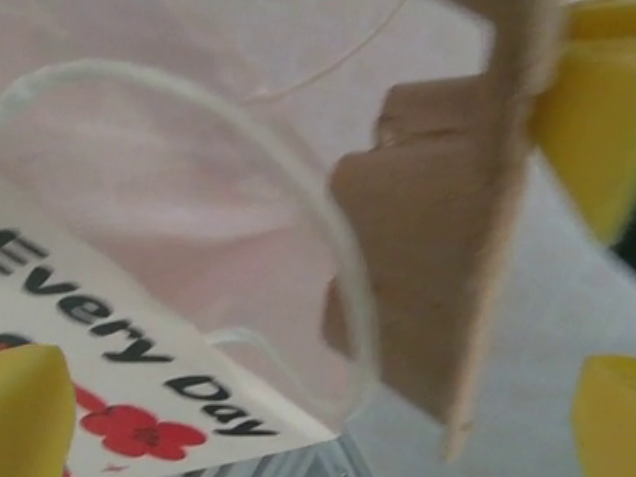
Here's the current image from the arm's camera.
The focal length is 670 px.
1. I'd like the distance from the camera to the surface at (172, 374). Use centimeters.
19.7 centimeters
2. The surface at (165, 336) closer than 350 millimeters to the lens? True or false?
true
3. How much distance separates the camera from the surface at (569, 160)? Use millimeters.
124 millimeters
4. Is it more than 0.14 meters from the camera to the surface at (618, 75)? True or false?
false
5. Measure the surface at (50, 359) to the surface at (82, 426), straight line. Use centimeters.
15.2 centimeters
